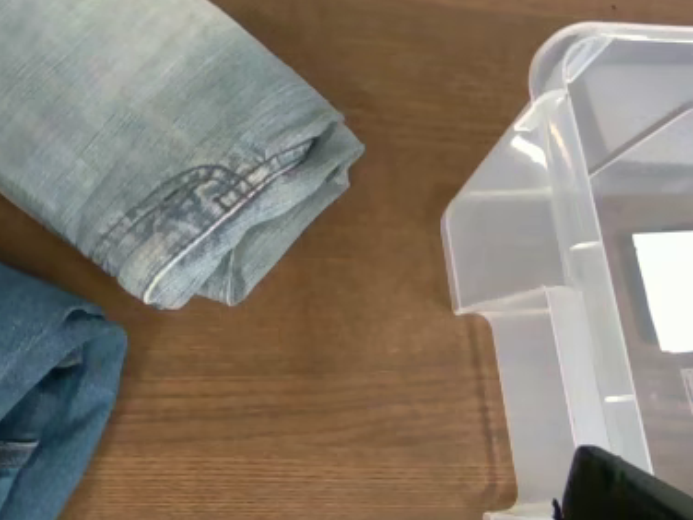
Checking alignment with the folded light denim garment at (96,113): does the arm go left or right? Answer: Looks like left.
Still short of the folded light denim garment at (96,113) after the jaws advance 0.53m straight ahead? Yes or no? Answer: no
